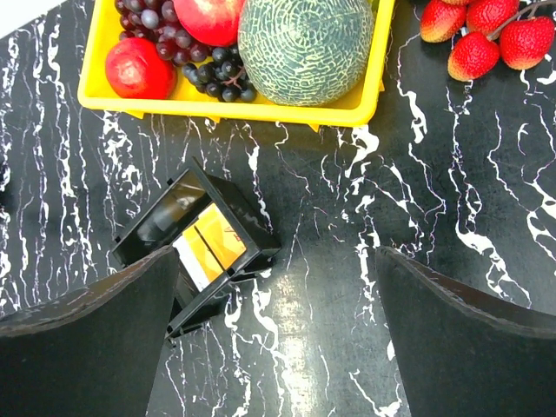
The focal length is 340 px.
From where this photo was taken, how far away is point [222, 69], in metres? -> It's about 0.362 metres away.
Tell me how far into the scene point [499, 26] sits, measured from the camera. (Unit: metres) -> Somewhere near 0.280 metres.
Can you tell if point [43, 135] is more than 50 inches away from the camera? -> No
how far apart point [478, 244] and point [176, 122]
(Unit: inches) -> 14.6 inches
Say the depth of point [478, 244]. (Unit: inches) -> 11.8 inches from the camera.
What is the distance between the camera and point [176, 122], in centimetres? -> Point [176, 122] sits about 44.1 centimetres away.
